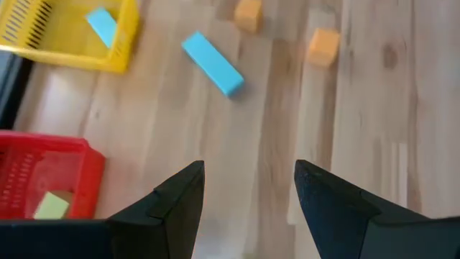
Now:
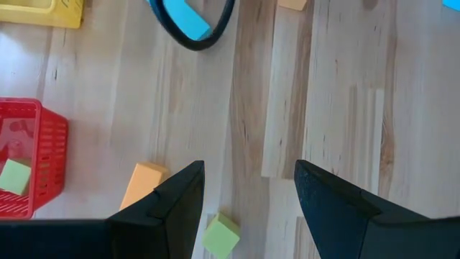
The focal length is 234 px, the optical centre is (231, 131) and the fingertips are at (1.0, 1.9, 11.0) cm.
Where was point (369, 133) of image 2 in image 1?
[394, 186]
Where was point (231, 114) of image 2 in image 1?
[260, 160]
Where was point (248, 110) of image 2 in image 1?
[275, 157]
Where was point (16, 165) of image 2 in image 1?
[56, 200]
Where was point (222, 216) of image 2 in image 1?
out of view
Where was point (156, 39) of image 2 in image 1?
[192, 84]
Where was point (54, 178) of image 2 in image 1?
[87, 214]
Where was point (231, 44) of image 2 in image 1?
[262, 94]
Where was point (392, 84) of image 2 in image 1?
[414, 139]
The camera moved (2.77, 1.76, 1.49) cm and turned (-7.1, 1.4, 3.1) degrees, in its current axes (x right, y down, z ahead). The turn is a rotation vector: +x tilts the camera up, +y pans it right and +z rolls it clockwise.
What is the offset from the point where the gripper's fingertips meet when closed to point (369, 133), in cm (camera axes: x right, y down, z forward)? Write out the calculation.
Same point in image 1: (394, 186)
Lens distortion: small
Corrected for the turn = (394, 186) rotated by (7.1, -1.4, -3.1) degrees = (385, 147)
Disparity in x = 385 - 369 = 16 px
Pixels from centre = 385 - 231 = 154 px
Depth = (focal length * move right - pixels from centre * move ahead) / disparity = (234 * 2.77 - 154 * 1.49) / 16 = (648.18 - 229.46) / 16 = 418.72 / 16 = 26.2 cm
Right of the camera ~ 15.7 cm
Down from the camera ~ 0.2 cm
Offset = (right, down, depth) - fingertips = (15.7, 0.2, 26.2) - (1.0, 1.9, 11.0) = (14.7, -1.7, 15.2) cm
If I closed now, would that point be between the fingertips? no
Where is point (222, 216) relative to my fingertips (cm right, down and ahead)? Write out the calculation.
Same point in image 1: out of view, so can't triangulate
Depth ~ 25.4 cm
Right of the camera = (x - centre x) * depth / focal length = (222 - 231) * 25.4 / 234 = -1.0 cm
Down from the camera = (y - centre y) * depth / focal length = (216 - 131) * 25.4 / 234 = 9.2 cm
Offset = (right, down, depth) - fingertips = (-1.0, 9.2, 25.4) - (1.0, 1.9, 11.0) = (-2.0, 7.3, 14.4) cm
If I closed now, would that point be between the fingertips? no
